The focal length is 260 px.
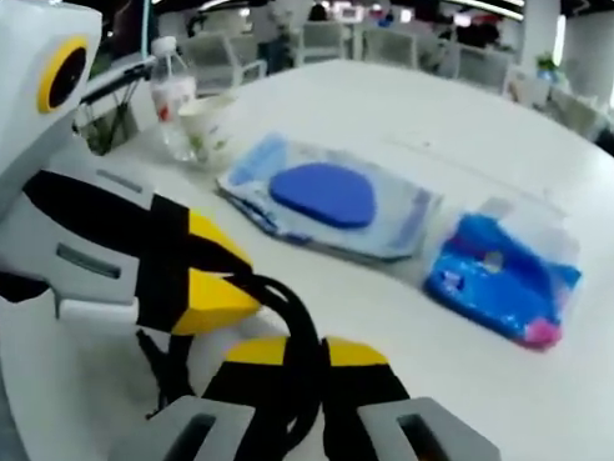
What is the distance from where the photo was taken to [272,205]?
0.828 ft

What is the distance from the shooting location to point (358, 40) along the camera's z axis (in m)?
2.687

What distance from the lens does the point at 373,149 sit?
1.096 ft

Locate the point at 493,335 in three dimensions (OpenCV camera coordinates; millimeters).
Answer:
(138, 79, 149)

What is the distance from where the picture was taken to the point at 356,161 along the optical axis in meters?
0.283

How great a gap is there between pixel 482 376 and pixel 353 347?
12.0 cm

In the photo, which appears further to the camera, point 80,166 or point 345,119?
point 345,119

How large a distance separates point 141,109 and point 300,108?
1598mm

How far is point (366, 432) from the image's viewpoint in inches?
1.90

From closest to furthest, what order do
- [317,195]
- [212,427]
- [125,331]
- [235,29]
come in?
[212,427] < [125,331] < [317,195] < [235,29]

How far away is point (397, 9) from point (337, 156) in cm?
323.7

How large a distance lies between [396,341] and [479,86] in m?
2.176

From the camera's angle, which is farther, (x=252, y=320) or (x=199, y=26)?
(x=199, y=26)

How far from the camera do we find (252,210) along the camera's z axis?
0.247 meters

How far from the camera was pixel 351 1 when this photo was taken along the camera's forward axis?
2.273m

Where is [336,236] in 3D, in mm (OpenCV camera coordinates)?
(24, 5, 214)

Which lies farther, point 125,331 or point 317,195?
point 317,195

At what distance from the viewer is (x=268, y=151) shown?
0.299 meters

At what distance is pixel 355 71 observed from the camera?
692mm

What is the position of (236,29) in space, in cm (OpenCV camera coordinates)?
(-120.4, -343.6, 345.8)

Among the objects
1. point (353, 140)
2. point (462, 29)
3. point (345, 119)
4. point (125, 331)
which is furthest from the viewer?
point (462, 29)

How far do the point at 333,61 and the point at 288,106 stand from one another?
1.819ft

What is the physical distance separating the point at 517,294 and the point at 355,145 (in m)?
0.270
